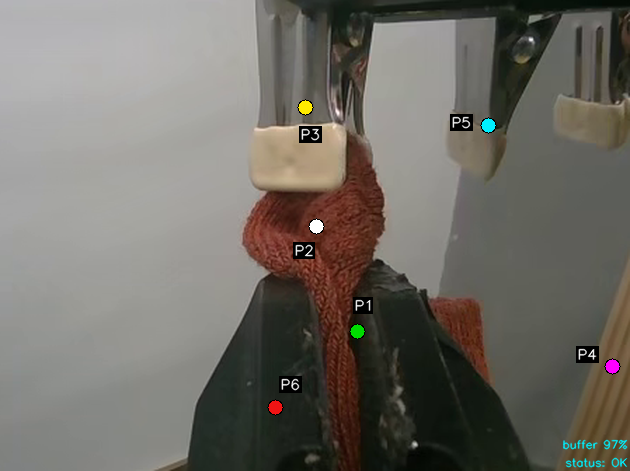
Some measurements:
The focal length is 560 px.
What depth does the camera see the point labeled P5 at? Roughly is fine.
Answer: 177mm
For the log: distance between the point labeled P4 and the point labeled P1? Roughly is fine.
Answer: 410mm
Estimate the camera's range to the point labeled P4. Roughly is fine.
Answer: 418mm
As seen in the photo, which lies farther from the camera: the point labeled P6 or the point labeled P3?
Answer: the point labeled P3
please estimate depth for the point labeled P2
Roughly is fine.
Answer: 89mm
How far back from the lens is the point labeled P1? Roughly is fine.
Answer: 77mm
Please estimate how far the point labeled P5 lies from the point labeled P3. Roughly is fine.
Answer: 100mm
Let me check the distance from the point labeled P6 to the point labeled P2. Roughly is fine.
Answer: 35mm
